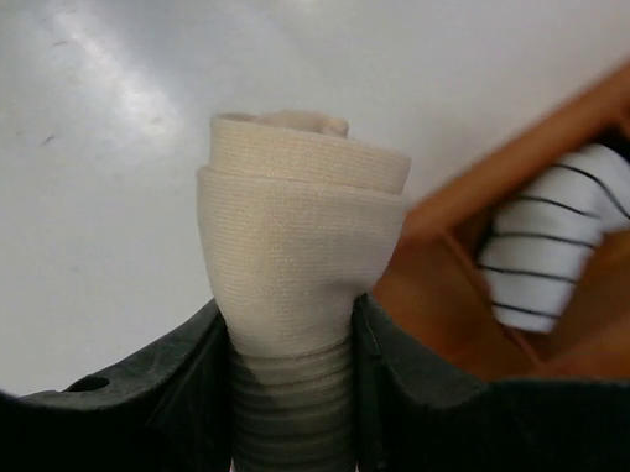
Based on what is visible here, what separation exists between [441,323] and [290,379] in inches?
7.06

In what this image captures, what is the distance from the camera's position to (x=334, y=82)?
248 mm

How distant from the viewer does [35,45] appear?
0.831 feet

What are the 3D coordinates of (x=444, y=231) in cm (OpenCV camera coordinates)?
(5.7, -0.2, 21.5)

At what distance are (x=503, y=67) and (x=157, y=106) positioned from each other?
0.585ft

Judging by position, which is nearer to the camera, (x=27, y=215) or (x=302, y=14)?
(x=302, y=14)

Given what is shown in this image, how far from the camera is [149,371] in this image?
0.082 m

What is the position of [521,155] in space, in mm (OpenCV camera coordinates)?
(90, -35, 212)

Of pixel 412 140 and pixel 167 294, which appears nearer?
pixel 412 140

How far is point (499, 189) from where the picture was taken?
0.690ft

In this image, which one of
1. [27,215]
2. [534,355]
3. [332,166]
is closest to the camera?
[332,166]

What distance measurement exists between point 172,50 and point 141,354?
200 mm

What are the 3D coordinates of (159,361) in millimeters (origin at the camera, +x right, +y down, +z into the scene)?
(-28, 23, 88)

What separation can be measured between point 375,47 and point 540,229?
0.118m

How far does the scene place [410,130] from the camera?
0.823ft

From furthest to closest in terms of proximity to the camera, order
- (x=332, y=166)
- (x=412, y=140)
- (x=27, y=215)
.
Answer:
(x=27, y=215), (x=412, y=140), (x=332, y=166)

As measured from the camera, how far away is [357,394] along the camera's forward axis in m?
0.114

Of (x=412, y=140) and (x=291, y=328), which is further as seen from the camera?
(x=412, y=140)

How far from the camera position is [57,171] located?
270mm

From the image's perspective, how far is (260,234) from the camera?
0.105 meters

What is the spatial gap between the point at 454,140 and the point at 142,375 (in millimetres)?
211

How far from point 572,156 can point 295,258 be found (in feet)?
0.526

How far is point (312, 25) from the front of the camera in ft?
0.793
